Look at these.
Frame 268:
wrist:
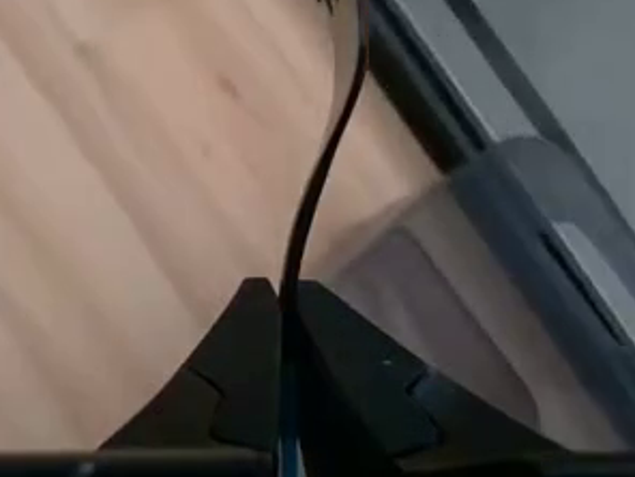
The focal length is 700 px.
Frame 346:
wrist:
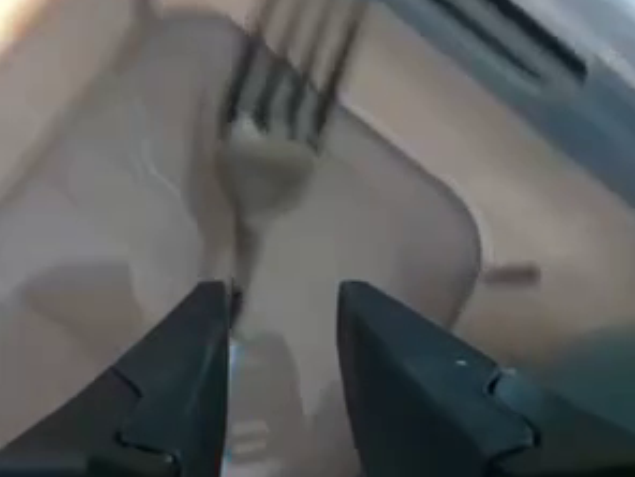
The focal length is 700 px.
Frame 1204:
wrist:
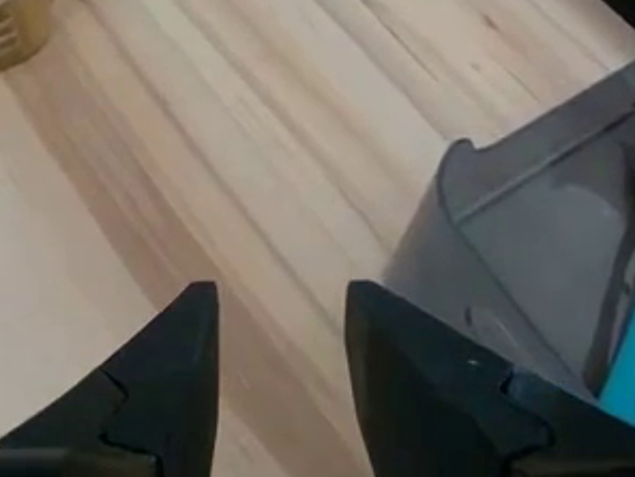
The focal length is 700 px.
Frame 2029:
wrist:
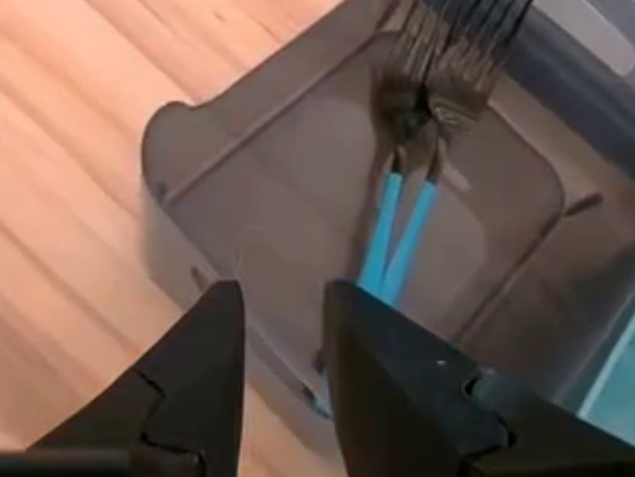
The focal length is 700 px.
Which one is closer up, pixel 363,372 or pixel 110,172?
pixel 363,372

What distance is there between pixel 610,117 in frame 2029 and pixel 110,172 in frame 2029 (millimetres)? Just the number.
228

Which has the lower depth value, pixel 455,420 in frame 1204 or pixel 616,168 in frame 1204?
pixel 455,420 in frame 1204

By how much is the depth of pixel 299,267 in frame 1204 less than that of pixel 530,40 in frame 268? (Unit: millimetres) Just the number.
1341

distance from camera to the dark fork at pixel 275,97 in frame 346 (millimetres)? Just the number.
192

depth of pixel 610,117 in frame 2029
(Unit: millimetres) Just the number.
336

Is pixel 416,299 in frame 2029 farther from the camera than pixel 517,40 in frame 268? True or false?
False

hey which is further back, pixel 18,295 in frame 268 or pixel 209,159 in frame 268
pixel 209,159 in frame 268

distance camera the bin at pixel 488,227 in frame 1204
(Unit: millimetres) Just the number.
294

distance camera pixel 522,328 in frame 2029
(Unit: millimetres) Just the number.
308

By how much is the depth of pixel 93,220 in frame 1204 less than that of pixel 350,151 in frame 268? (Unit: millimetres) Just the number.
43

